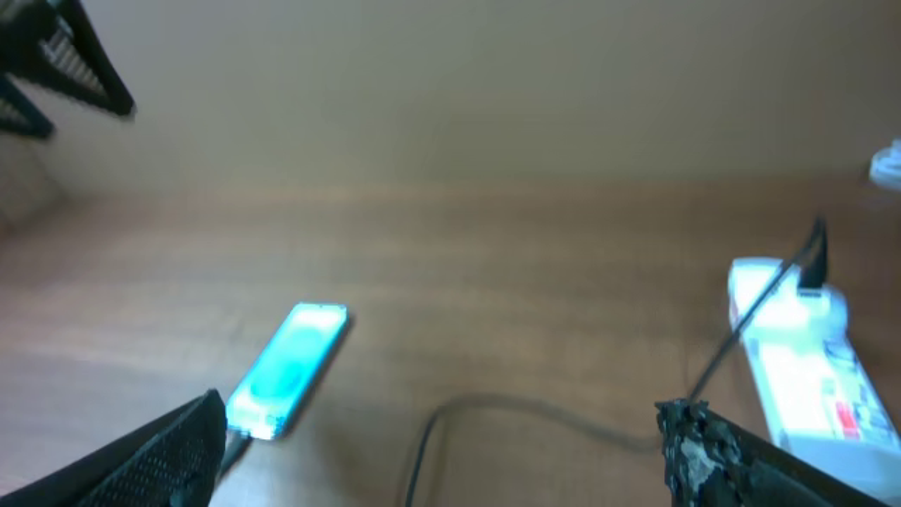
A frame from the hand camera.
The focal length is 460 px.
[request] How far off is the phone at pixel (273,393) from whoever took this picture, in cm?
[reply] I'd estimate 40.9 cm.
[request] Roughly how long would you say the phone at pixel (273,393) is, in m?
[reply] About 0.151 m, I think.
